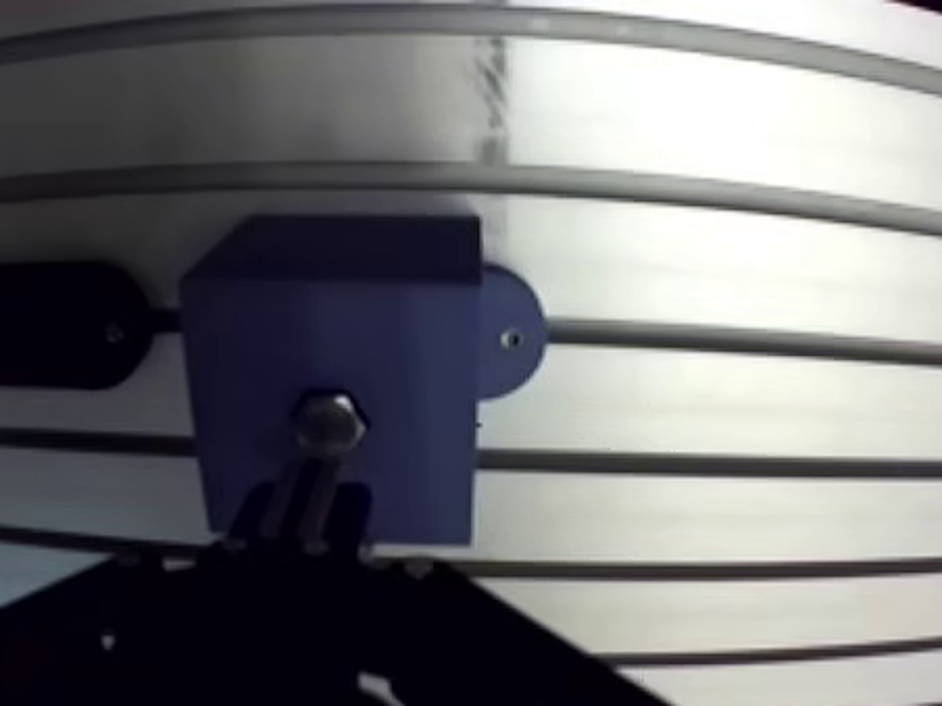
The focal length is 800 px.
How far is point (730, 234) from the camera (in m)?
0.245
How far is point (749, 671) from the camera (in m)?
0.335
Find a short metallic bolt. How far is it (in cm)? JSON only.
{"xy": [328, 417], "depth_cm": 19.7}
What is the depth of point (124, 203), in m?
0.244
